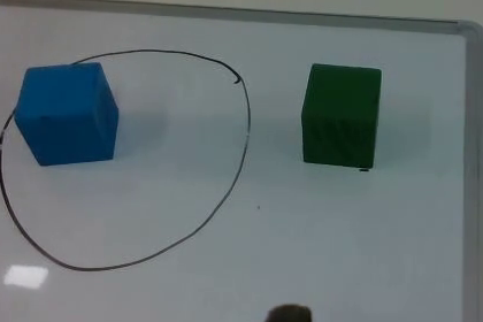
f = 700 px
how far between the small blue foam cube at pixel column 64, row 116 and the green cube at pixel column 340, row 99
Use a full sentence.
The distance of the small blue foam cube at pixel column 64, row 116 from the green cube at pixel column 340, row 99 is about 0.178 m.
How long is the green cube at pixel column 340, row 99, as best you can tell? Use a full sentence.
Measured along its longest side, the green cube at pixel column 340, row 99 is about 0.068 m.
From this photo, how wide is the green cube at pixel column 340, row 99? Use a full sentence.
A grasp on the green cube at pixel column 340, row 99 requires a jaw opening of about 0.048 m.
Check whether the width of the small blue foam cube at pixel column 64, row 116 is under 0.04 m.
no
